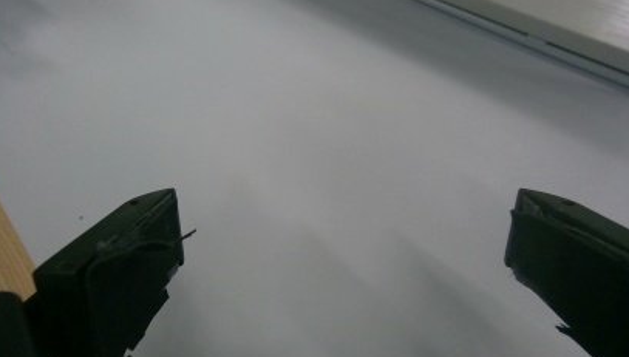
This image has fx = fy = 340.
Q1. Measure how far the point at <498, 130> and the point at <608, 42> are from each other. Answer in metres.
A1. ~0.066 metres

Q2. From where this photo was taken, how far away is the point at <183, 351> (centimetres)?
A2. ~11.7 centimetres

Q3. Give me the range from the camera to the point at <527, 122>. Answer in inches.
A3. ~6.2 inches

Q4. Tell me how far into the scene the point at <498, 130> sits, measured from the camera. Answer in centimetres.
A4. ~15.7 centimetres

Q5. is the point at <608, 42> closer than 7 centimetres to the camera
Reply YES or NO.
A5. NO

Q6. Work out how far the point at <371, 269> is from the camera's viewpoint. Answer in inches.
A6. ~5.0 inches

